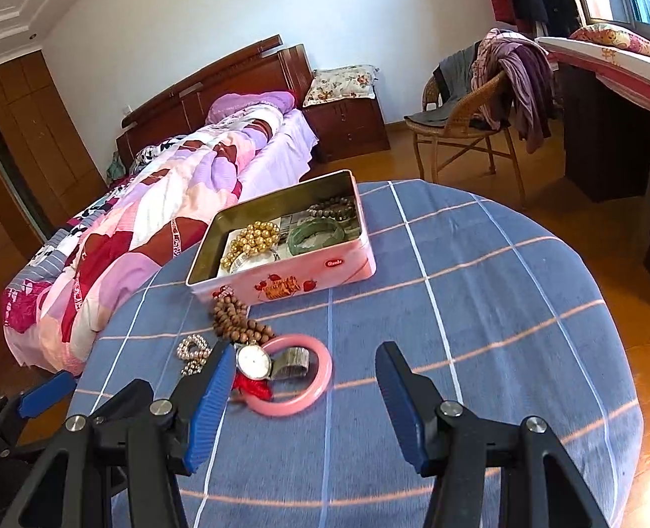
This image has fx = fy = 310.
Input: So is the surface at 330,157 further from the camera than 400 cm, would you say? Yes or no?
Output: no
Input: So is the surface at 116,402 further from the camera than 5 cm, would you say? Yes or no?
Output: yes
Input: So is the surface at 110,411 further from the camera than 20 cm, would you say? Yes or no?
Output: no
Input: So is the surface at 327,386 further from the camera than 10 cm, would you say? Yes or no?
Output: yes
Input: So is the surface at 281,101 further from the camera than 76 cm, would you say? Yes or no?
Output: yes
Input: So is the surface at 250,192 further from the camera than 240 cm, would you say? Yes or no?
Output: no
